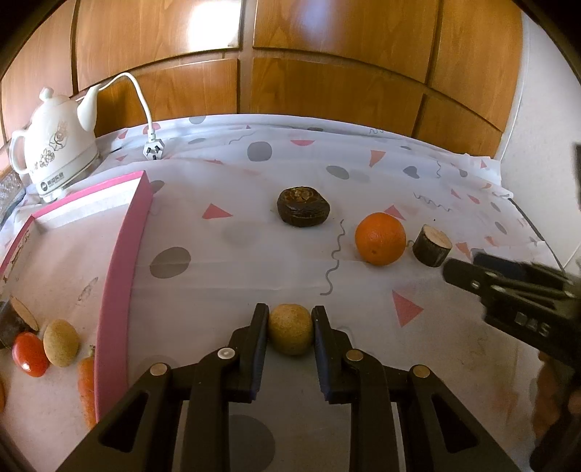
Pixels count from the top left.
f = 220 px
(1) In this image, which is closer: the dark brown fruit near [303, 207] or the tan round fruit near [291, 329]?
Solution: tan round fruit
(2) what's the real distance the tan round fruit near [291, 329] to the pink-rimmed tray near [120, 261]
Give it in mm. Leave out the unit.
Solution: 106
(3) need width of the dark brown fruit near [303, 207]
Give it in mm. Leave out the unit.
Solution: 44
